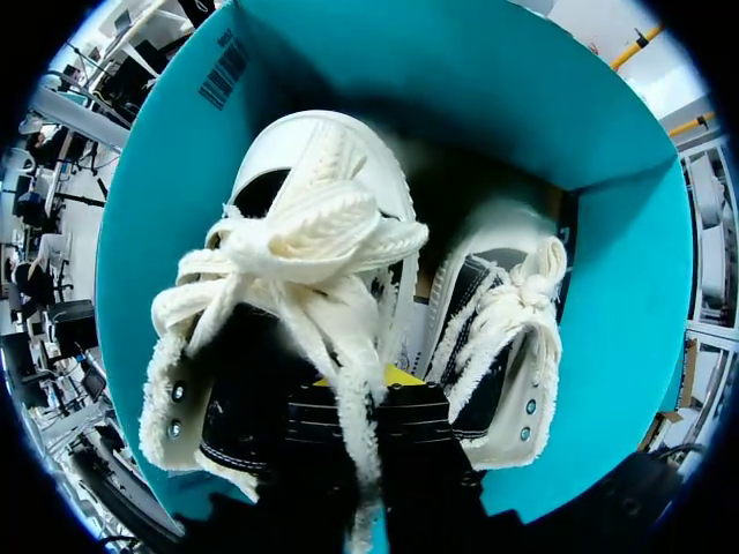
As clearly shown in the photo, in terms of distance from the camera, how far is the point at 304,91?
137 mm

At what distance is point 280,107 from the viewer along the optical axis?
0.431ft

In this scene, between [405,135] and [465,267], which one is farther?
[405,135]

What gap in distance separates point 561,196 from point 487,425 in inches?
8.64

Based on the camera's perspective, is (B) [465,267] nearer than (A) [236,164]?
No

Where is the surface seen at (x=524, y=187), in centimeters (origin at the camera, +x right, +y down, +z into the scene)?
(14.2, -8.1, 18.3)

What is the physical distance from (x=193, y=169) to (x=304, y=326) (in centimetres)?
8.9

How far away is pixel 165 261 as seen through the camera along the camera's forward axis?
0.256 ft

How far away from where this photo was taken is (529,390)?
118mm

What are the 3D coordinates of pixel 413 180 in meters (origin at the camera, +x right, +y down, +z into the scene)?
(0.035, -0.078, 0.189)

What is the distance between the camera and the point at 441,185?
0.620 ft

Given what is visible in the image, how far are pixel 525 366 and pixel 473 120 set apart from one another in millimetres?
171

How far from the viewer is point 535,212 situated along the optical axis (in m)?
0.142

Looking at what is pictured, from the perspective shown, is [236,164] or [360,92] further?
[360,92]

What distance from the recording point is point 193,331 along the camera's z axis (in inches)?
2.57

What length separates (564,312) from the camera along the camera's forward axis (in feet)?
0.536

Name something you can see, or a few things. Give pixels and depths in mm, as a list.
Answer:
- box wall [485, 81]: 94 mm

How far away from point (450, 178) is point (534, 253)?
0.097 meters
